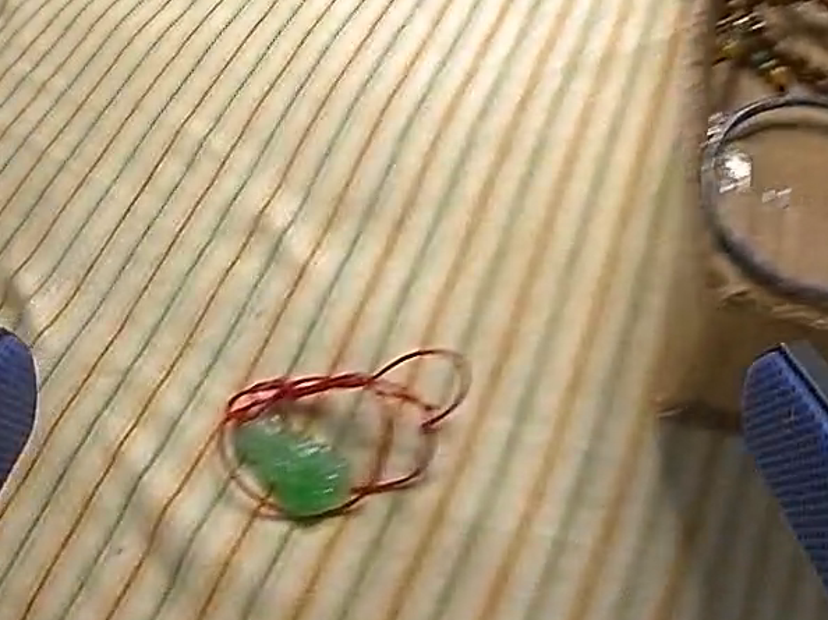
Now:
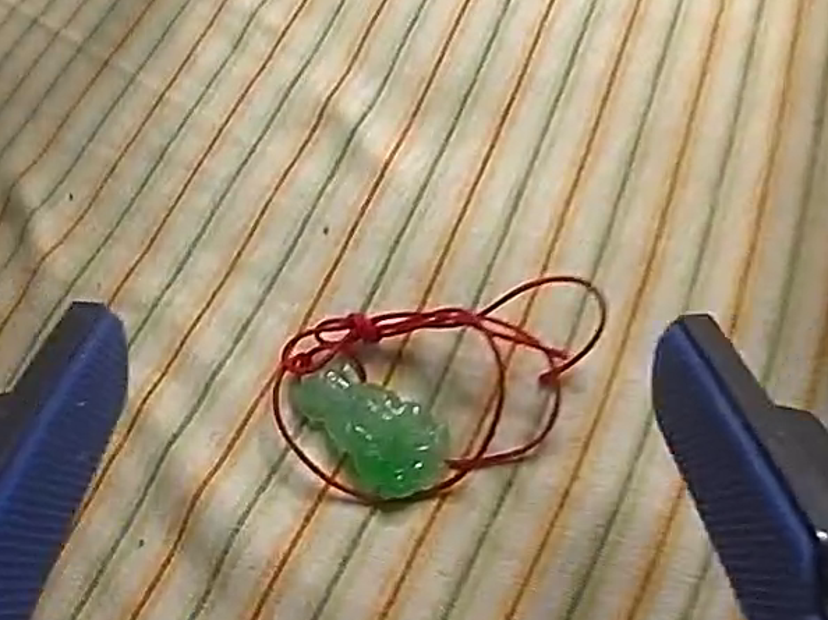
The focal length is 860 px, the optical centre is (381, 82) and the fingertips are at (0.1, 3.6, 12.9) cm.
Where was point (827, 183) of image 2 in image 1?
[655, 275]
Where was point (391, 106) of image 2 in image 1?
[310, 217]
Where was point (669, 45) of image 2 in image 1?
[534, 166]
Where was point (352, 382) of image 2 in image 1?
[278, 429]
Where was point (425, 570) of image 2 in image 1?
[334, 569]
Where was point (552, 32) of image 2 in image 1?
[440, 156]
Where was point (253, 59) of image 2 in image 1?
[202, 178]
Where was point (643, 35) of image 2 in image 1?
[513, 158]
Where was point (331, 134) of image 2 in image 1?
[263, 240]
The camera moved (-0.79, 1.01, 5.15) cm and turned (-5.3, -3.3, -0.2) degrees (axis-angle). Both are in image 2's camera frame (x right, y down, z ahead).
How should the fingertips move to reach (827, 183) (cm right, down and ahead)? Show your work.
Match in image 1: (655, 275)
Lens distortion: too large to triangulate
Depth by eye ≈ 16.0 cm
Right of the camera ≈ 9.2 cm
Down from the camera ≈ 2.1 cm
Offset = (right, down, depth) − fingertips = (9.2, 2.1, 16.0) − (0.1, 3.6, 12.9) = (9.1, -1.5, 3.1) cm
Would the fingertips close on that exact spot? no
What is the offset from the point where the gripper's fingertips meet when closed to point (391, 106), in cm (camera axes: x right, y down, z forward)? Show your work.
Match in image 1: (310, 217)
Lens distortion: small
Without the rotation = (310, 217) rotated by (5.3, 3.3, 0.2) degrees = (360, 136)
Shift in x = 360 − 391 = -31 px
Pixels from centre = 360 − 381 = -21 px
Depth = (focal length × move right − pixels from centre × move ahead) / shift = (860 × (-0.79) − (-21) × 5.15) / (-31) = (-679.4 − (-108.15)) / (-31) = -571.25 / (-31) = 18.4 cm
Right of the camera = (x − centre x) × depth / focal length = (391 − 381) × 18.4 / 860 = 0.2 cm
Down from the camera = (y − centre y) × depth / focal length = (106 − 82) × 18.4 / 860 = 0.5 cm
Offset = (right, down, depth) − fingertips = (0.2, 0.5, 18.4) − (0.1, 3.6, 12.9) = (0.1, -3.1, 5.5) cm
Would the fingertips close on that exact spot? no
